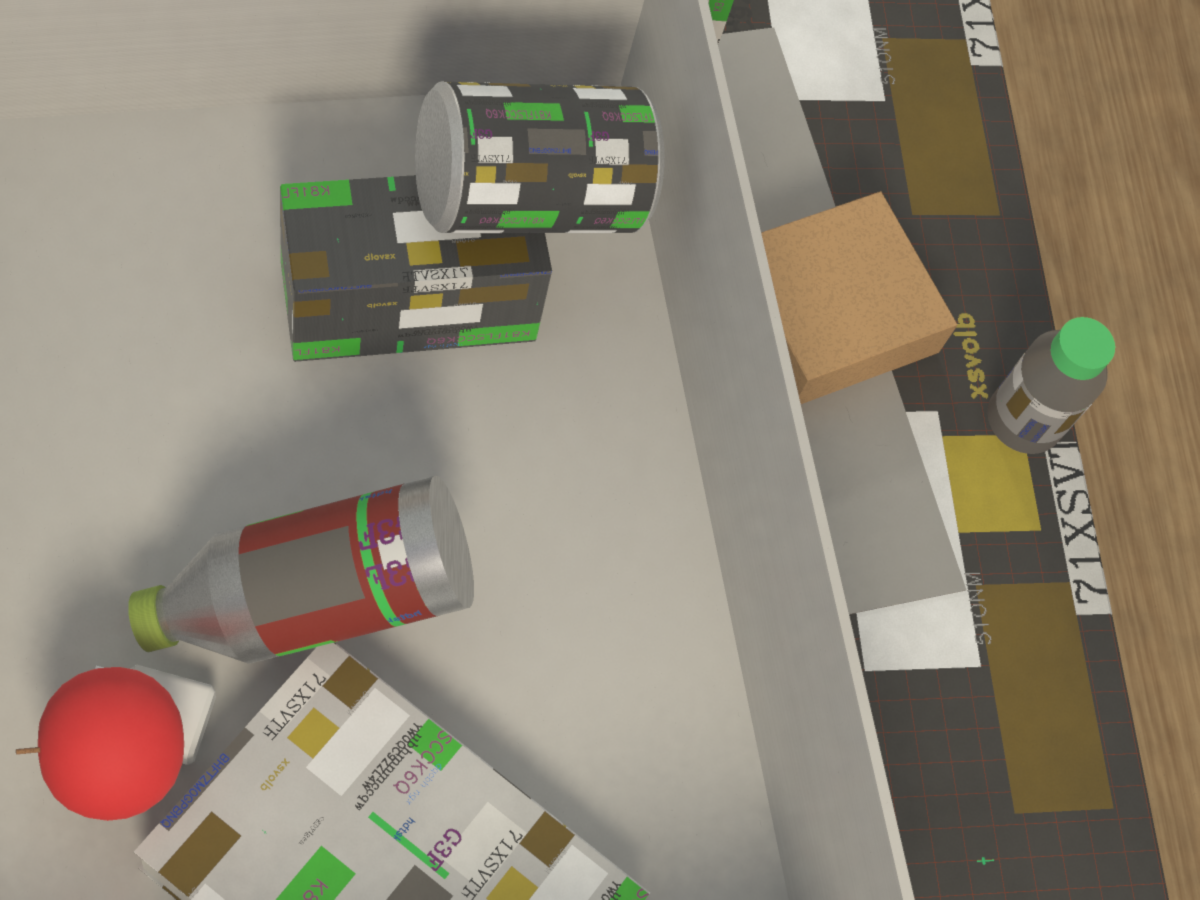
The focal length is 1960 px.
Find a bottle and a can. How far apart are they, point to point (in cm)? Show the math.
Bottle: pixel (315, 577), depth ≈ 89.5 cm
Can: pixel (538, 158), depth ≈ 94.7 cm
Gap across the image ≈ 22.3 cm
Depth gap = 94.7 − 89.5 = 5.2 cm
Distance = √(gap across the image² + depth gap²) = √(22.3² + 5.2²) = 22.9 cm
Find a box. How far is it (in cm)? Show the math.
Position in the image: (400, 274)
Edge pixels: (282, 273), (548, 251)
Span in the image = √((548 − 282)² + (273 − 251)²) = 267 px
Physical span ≈ 13.5 cm
Distance from the camera = focal length × physical span ÷ span in the image = 1960 × 13.5 ÷ 267 = 99.1 cm
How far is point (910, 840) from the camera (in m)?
0.986
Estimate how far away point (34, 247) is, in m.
1.041
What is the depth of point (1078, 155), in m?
2.098
